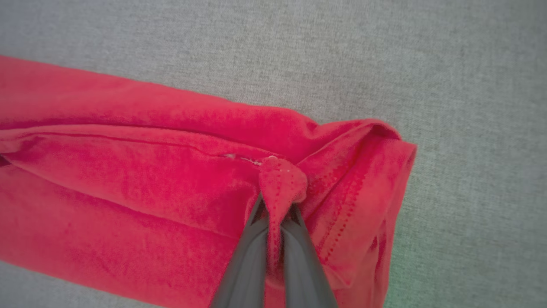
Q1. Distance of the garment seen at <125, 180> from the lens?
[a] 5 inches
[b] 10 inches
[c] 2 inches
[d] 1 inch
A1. [a]

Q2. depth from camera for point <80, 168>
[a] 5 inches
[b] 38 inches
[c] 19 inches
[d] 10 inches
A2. [a]

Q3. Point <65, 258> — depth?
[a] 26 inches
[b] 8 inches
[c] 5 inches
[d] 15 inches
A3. [c]

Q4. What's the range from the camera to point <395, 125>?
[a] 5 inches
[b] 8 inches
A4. [a]

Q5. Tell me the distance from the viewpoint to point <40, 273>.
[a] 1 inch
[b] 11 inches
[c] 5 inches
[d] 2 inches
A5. [c]

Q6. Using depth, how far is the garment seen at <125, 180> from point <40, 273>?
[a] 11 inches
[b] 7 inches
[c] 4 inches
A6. [c]

